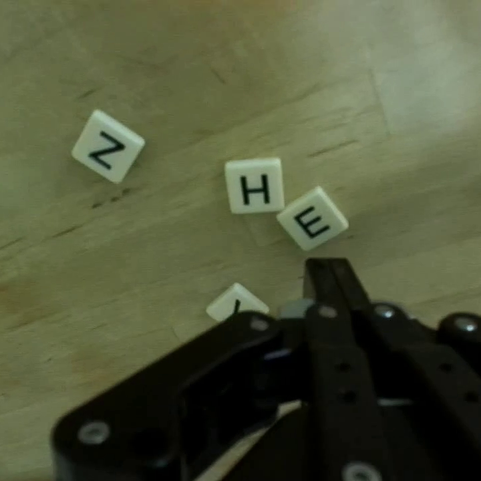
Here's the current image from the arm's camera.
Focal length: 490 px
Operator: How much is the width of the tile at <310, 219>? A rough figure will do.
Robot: 19 millimetres.
